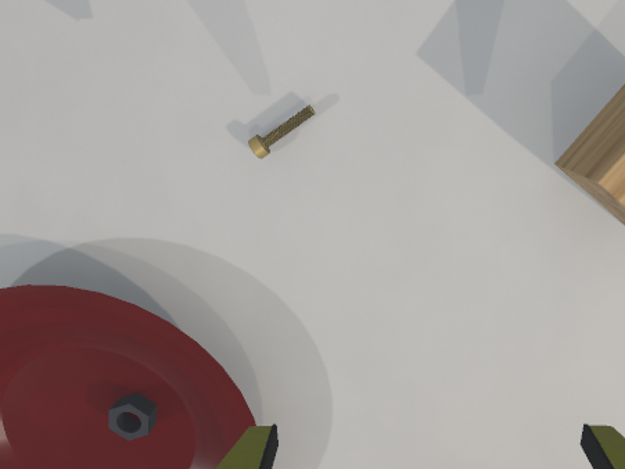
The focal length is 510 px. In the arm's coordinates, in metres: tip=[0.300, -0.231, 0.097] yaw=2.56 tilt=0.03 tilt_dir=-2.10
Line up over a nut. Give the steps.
Nut: at (129, 423)
Going straight down, the gripper lands at: (407, 274)
Offset right in the image ≈ -0.117 m
Offset up in the image ≈ -0.064 m
Image right, in the arm's axes = (cos(yaw), sin(yaw)) = (cos(2.56), sin(2.56)) = (-0.836, 0.549)
Image up, in the arm's axes = (-sin(yaw), cos(yaw)) = (-0.549, -0.836)
Move = offset right × image right + offset up × image up = -0.117 × (-0.836, 0.549) + (-0.064) × (-0.549, -0.836) = (0.133, -0.011) m
Target = tip + move = (0.300, -0.231) + (0.133, -0.011) = (0.433, -0.242) m
Distance to move = √(0.133² + (-0.011)²) = 0.133 m
Lined up to begin with (within 0.02 m)? 0.133 ≥ 0.02, so no
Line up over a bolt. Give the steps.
Bolt: at (277, 133)
Going straight down, the gripper lands at: (407, 274)
Offset right in the image ≈ -0.046 m
Offset up in the image ≈ 0.054 m
Image right, in the arm's axes = (cos(yaw), sin(yaw)) = (cos(2.56), sin(2.56)) = (-0.836, 0.549)
Image up, in the arm's axes = (-sin(yaw), cos(yaw)) = (-0.549, -0.836)
Move = offset right × image right + offset up × image up = -0.046 × (-0.836, 0.549) + 0.054 × (-0.549, -0.836) = (0.009, -0.070) m
Target = tip + move = (0.300, -0.231) + (0.009, -0.070) = (0.309, -0.301) m
Distance to move = √(0.009² + (-0.070)²) = 0.071 m
Lined up to begin with (within 0.02 m)? 0.071 ≥ 0.02, so no
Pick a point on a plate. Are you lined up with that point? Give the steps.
Plate: at (54, 433)
Going straight down, the gripper lands at: (407, 274)
Offset right in the image ≈ -0.154 m
Offset up in the image ≈ -0.071 m
Image right, in the arm's axes = (cos(yaw), sin(yaw)) = (cos(2.56), sin(2.56)) = (-0.836, 0.549)
Image up, in the arm's axes = (-sin(yaw), cos(yaw)) = (-0.549, -0.836)
Move = offset right × image right + offset up × image up = -0.154 × (-0.836, 0.549) + (-0.071) × (-0.549, -0.836) = (0.168, -0.025) m
Target = tip + move = (0.300, -0.231) + (0.168, -0.025) = (0.468, -0.256) m
Distance to move = √(0.168² + (-0.025)²) = 0.170 m
Lined up (within 0.02 m)? 0.170 ≥ 0.02, so no
